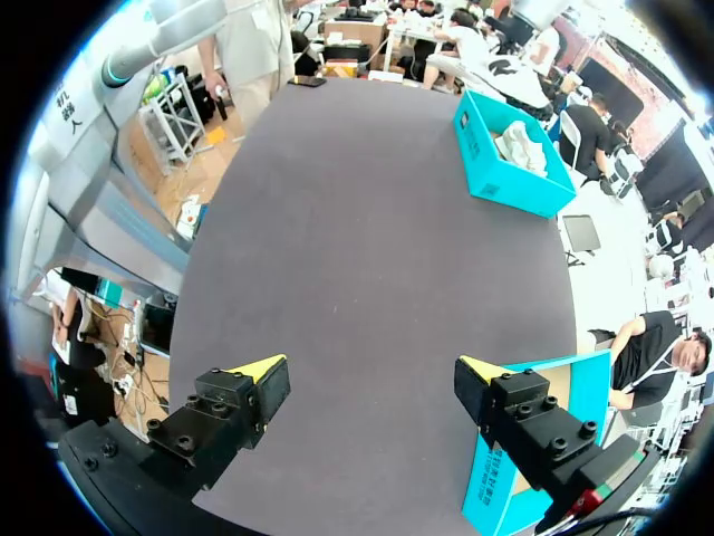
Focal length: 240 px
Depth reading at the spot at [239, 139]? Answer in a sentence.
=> I'd say 150.7cm.
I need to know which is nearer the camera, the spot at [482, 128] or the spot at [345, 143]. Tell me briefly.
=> The spot at [482, 128].
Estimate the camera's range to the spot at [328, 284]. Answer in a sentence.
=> It's roughly 42.6cm from the lens.
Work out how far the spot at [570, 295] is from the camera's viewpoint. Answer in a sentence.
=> It's 48.6cm away.
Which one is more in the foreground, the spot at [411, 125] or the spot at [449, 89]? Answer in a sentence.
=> The closer one is the spot at [411, 125].
